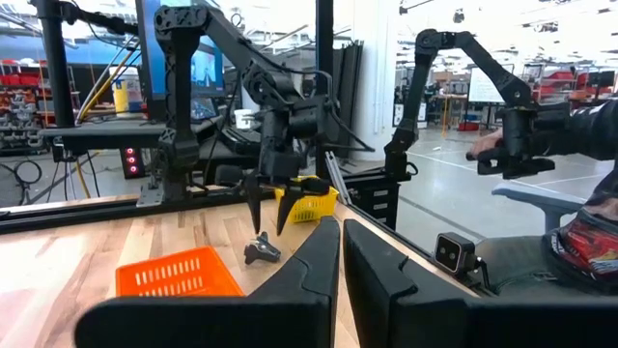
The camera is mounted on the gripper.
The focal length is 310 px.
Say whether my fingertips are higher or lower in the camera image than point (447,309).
higher
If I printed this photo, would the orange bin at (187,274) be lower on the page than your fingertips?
yes
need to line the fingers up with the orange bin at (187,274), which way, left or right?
left
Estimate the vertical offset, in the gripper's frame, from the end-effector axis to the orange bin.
down 19.7 cm
